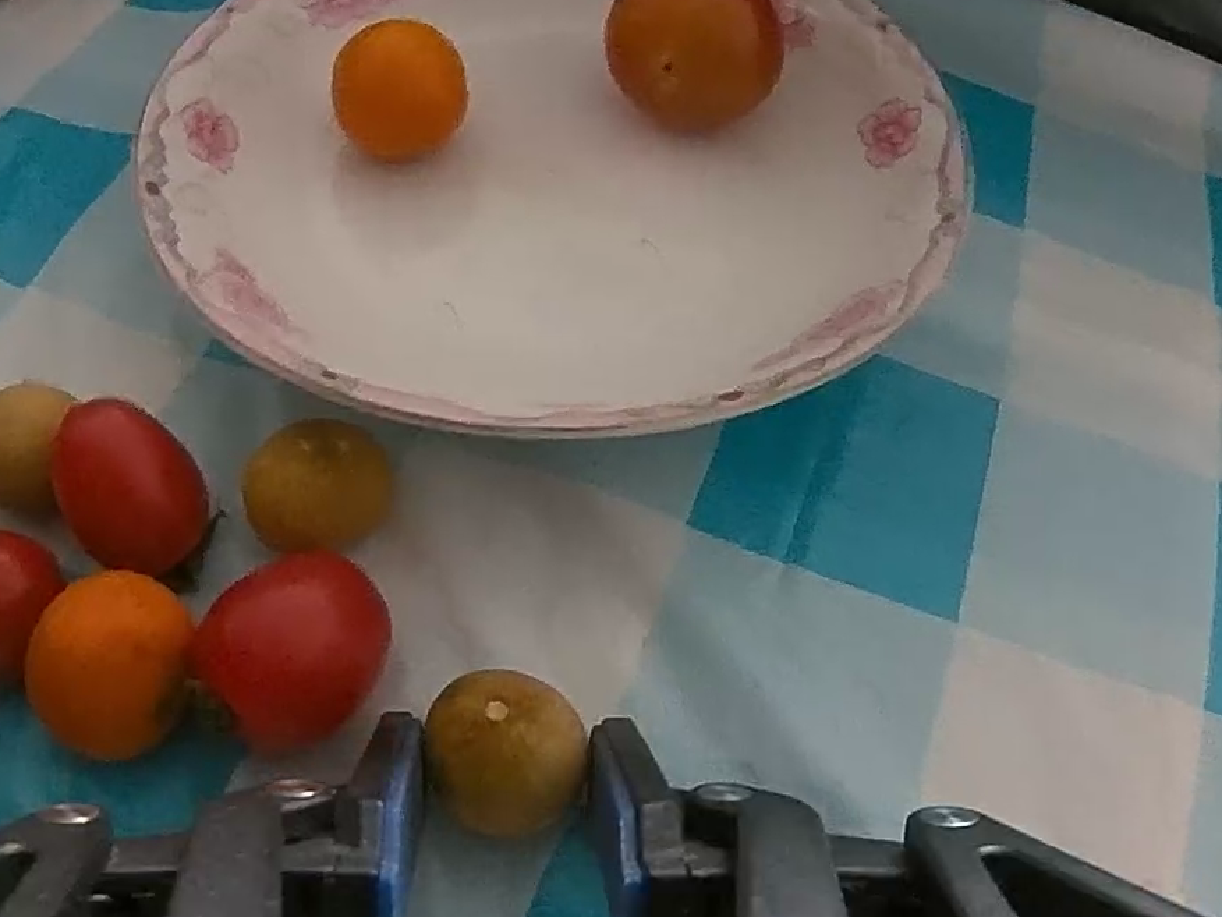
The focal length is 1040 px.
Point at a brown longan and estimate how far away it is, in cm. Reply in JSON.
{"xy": [505, 749], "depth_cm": 13.7}
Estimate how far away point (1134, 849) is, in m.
0.154
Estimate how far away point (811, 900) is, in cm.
7.8
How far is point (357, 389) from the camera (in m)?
0.171
